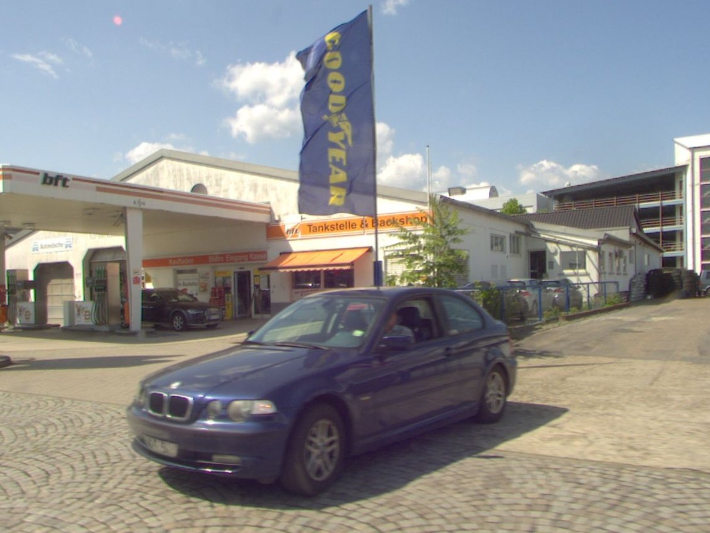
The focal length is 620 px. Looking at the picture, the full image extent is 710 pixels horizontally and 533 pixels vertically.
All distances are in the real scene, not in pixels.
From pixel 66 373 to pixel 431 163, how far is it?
52.1 feet

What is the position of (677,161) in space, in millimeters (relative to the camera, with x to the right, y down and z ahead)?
(36269, -11350, 72134)

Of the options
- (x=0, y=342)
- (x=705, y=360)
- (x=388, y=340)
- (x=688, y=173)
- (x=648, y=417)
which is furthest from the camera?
(x=688, y=173)

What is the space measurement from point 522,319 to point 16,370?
13142 mm

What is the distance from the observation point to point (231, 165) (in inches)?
1144

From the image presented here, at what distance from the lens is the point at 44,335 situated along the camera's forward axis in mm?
20956

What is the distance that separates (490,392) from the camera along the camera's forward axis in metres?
6.38

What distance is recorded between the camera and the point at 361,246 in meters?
25.5

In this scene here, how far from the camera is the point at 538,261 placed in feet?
115

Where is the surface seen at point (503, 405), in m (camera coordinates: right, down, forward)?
(1.55, 1.40, 6.54)

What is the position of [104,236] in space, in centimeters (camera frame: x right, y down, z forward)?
(-1371, -154, 3377)

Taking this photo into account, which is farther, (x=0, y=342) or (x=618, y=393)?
(x=0, y=342)

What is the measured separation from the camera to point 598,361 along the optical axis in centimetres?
1191

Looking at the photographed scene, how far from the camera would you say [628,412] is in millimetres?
7039

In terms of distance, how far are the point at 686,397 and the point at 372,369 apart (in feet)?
17.8

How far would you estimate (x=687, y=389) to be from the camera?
29.0 feet

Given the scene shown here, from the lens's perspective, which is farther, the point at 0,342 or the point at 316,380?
the point at 0,342

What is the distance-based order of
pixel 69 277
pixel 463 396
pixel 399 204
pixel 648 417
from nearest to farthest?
pixel 463 396 < pixel 648 417 < pixel 399 204 < pixel 69 277

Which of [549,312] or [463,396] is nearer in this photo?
[463,396]

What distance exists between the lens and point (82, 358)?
13.8 metres

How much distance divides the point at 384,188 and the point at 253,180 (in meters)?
6.84

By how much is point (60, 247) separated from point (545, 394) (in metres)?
33.9

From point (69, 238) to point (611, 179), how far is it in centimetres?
6029
